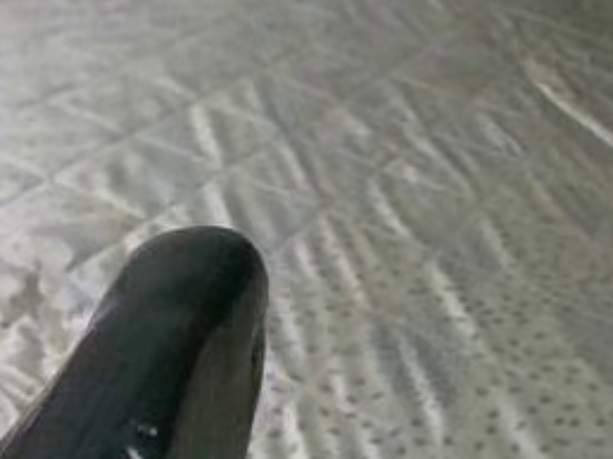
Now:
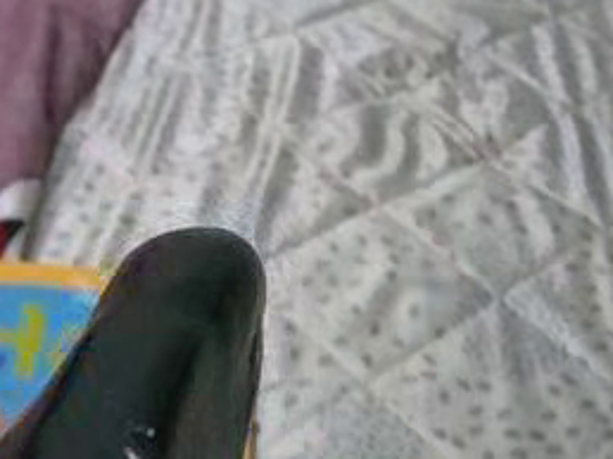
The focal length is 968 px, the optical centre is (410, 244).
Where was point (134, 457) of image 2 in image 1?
on the gripper
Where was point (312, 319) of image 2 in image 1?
out of view
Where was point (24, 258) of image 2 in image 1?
out of view
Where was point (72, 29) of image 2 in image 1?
out of view
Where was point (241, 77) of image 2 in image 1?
out of view
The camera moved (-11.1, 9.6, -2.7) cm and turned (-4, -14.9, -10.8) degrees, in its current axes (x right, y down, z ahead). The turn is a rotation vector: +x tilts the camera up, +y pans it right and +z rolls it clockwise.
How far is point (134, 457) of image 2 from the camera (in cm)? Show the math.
In image 1: it moves with the camera, so can't triangulate
Depth: about 6.4 cm
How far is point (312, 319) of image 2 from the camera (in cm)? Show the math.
In image 1: out of view, so can't triangulate
Depth: about 51.1 cm
